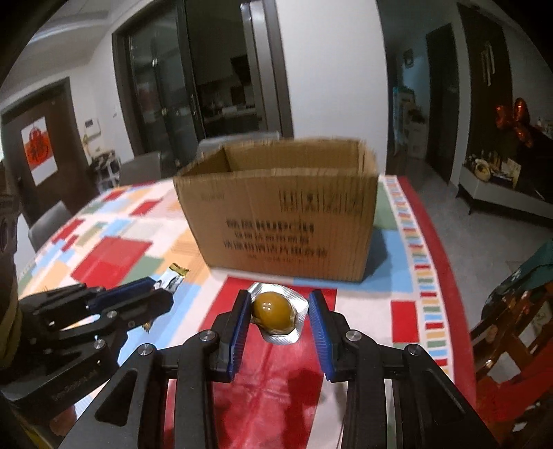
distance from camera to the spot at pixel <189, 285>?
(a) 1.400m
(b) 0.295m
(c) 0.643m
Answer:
(b) 0.295m
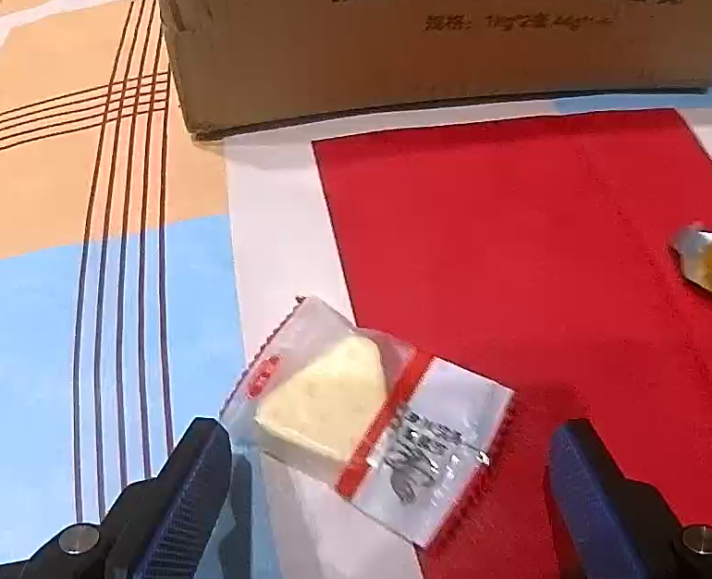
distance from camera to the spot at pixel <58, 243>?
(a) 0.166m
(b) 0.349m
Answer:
(a) 0.166m
